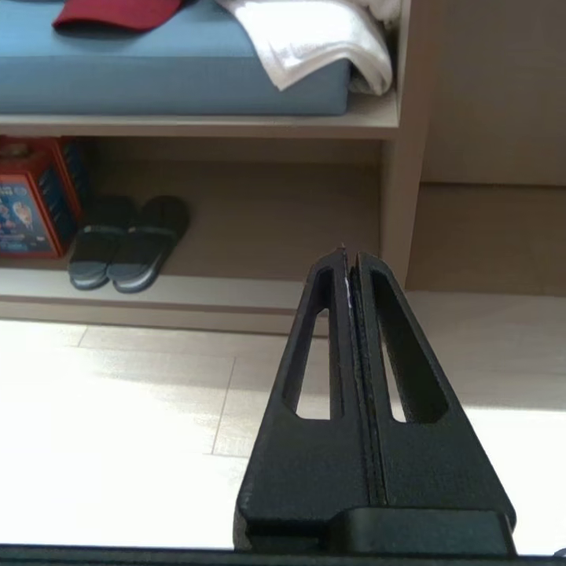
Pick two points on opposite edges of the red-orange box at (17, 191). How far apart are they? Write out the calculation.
Actual size ≈ 20.6 cm
Edges: (0, 157), (50, 256)
Apparent size = √((50 − 0)² + (256 − 157)²) = 111 px
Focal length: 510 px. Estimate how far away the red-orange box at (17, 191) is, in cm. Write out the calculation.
Distance from the camera = focal length × actual size / apparent size = 510 × 20.6 / 111 = 94.6 cm
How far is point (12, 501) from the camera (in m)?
0.766
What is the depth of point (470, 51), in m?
1.088
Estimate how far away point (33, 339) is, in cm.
99.1
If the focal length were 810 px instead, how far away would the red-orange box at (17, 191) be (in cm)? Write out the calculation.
Distance from the camera = focal length × actual size / apparent size = 810 × 20.6 / 111 = 150.3 cm
